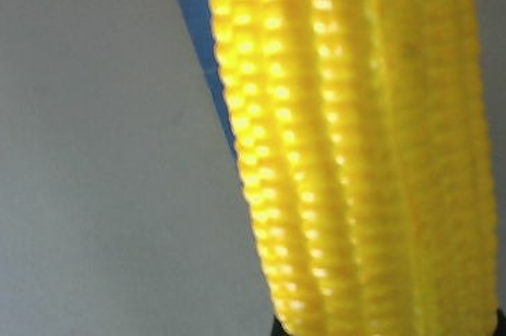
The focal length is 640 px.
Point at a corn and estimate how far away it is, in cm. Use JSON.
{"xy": [343, 22], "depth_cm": 10.2}
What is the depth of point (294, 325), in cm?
12.2
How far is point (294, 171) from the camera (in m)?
0.110
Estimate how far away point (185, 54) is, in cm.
20.1
